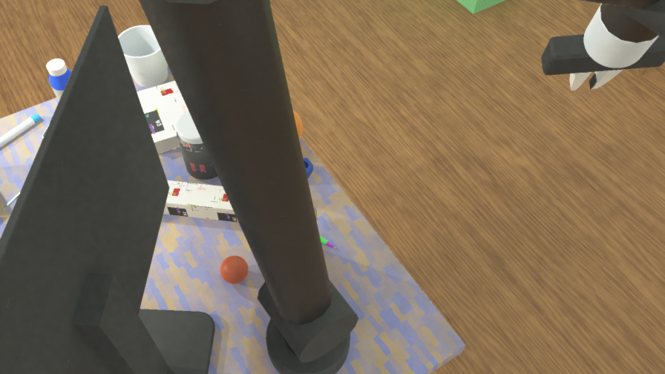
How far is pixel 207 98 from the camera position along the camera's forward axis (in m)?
0.35

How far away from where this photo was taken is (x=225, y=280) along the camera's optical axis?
0.88 metres

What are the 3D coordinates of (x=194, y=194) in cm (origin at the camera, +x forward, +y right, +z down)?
(95.1, -22.1, 1.1)

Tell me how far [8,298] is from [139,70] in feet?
2.36

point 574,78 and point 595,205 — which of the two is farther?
point 595,205

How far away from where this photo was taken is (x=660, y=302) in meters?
1.66

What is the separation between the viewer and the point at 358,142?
1978mm

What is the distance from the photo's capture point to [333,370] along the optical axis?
801 millimetres

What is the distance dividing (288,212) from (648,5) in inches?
14.50

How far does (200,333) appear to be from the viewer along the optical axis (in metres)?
0.84

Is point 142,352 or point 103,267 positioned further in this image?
point 142,352

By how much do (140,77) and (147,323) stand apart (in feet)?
1.61

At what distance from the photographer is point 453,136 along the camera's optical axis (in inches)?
78.86

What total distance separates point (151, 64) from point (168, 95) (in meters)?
0.07

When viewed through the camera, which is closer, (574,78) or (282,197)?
(282,197)

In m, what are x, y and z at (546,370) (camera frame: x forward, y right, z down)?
(1.536, 0.556, 0.477)

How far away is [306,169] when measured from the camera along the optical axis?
1009 millimetres

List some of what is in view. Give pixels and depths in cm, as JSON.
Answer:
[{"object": "cup", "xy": [145, 66], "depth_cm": 108.5}, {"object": "ball", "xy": [234, 269], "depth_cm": 86.9}]
